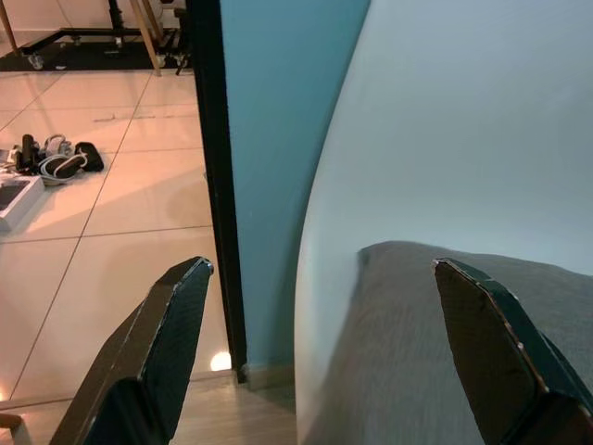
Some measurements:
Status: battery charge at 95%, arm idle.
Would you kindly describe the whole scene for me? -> Two dark gripper fingers reach in from the bottom of the view, with a grey fabric-like surface and a smooth pale surface on the right. A blue panel with a black edge stands near the middle. To the left is a shiny tiled floor with some small dark items and a cable on it, and the legs of some furniture or equipment further back.
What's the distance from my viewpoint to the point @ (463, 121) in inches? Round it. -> about 14 in
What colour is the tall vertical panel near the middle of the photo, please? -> The panel is blue.
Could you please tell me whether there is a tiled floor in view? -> Yes, a tiled floor is in view.
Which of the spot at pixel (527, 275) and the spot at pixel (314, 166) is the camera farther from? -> the spot at pixel (314, 166)
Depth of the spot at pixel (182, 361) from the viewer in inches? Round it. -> about 3 in
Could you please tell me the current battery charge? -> The battery charge is 95%.
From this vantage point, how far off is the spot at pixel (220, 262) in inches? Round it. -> about 23 in
